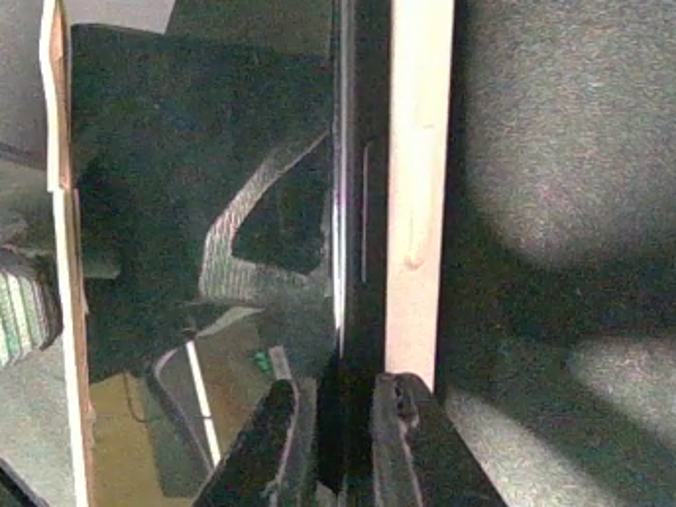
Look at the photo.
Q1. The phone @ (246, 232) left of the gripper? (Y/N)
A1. Y

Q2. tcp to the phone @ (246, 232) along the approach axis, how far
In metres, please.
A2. about 0.015 metres

